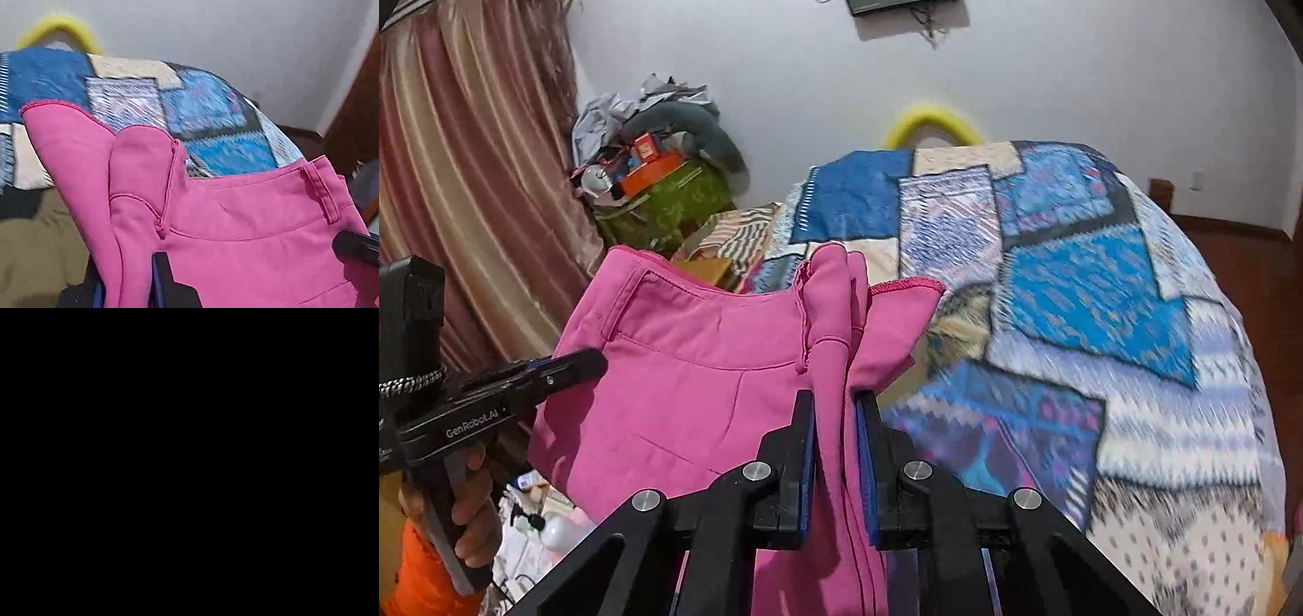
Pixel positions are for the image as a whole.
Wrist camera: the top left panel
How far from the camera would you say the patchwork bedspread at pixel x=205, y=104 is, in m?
approx. 0.708 meters
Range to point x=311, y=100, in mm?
approx. 2234 millimeters
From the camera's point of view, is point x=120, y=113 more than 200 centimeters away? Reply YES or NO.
NO
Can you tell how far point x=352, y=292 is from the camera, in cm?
approx. 17.6 centimeters
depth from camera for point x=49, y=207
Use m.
approx. 0.375 meters
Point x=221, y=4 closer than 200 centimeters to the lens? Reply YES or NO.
YES
